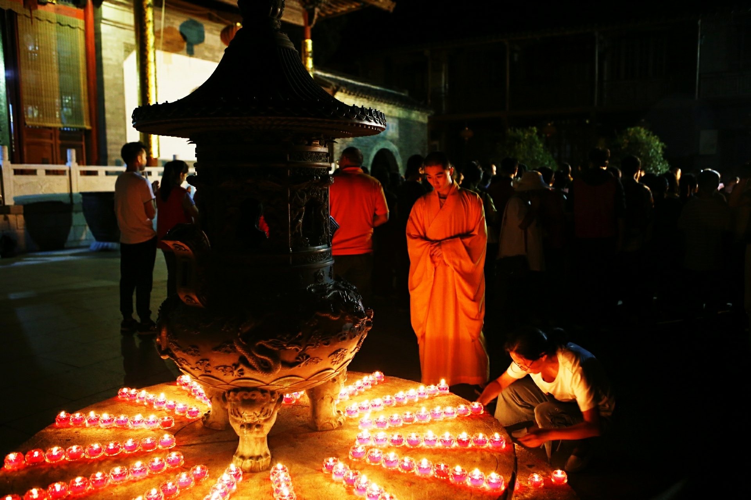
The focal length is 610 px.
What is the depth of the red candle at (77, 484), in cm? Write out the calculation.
Opposite edges: (68, 486), (90, 486)
Actual size ~ 8.9 cm
Size in pixels = 90 - 68 = 22 px
Distance = focal length * actual size / size in pixels = 610 * 8.9 / 22 = 246.8 cm
